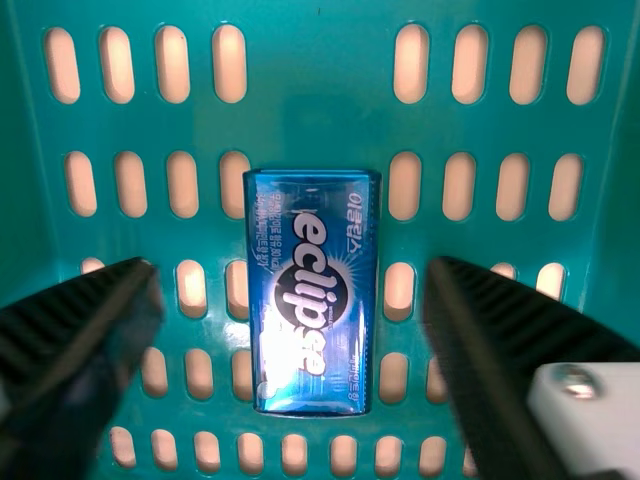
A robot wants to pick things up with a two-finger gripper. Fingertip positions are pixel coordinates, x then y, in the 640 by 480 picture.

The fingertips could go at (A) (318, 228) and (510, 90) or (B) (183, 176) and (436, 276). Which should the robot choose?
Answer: B

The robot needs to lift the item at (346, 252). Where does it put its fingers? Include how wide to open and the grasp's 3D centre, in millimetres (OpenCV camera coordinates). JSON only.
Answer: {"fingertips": [[223, 282], [403, 282]], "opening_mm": 62, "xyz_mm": [-2, 17, 133]}

